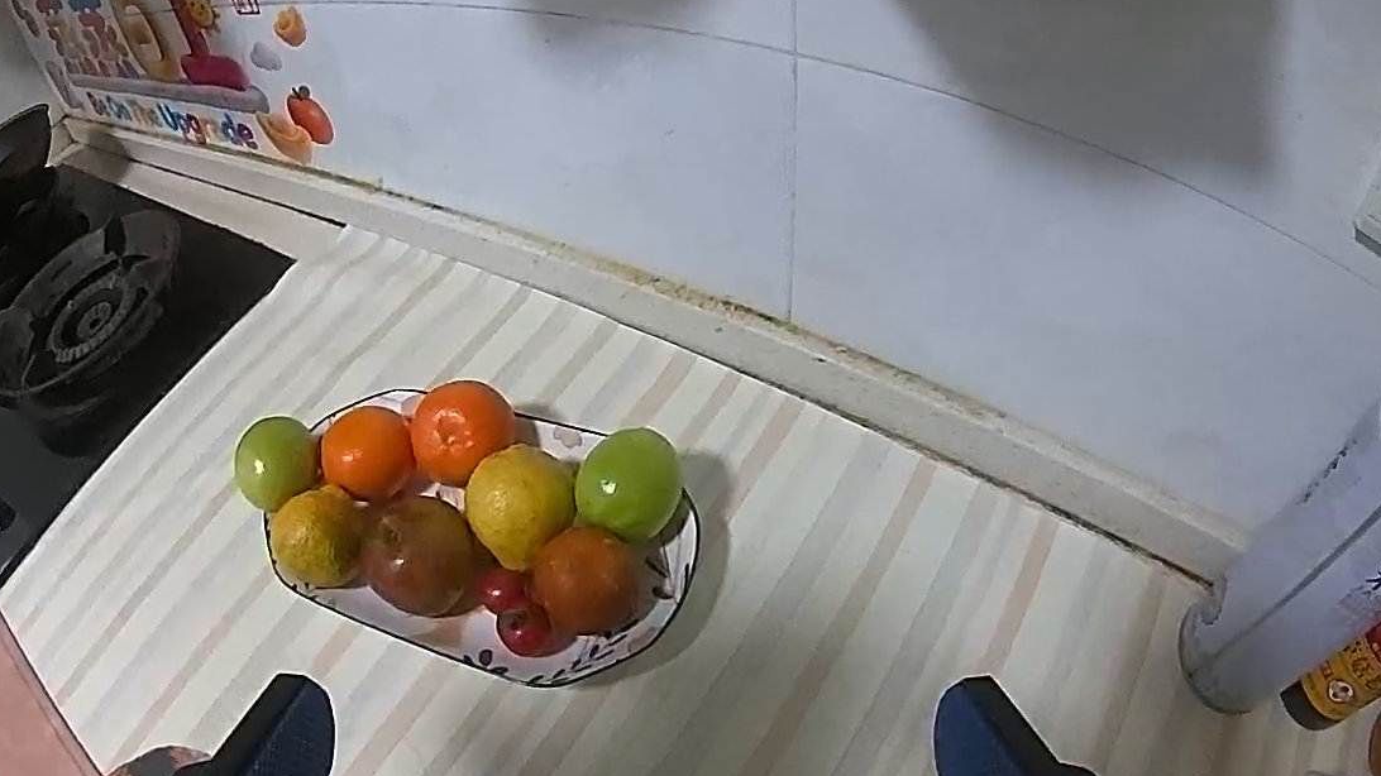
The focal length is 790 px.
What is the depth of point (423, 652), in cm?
42.6
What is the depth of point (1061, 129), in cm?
27.0
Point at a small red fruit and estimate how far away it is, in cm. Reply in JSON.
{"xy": [526, 631], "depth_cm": 39.0}
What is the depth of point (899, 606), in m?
0.409
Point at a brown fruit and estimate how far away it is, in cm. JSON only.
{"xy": [583, 574], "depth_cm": 38.0}
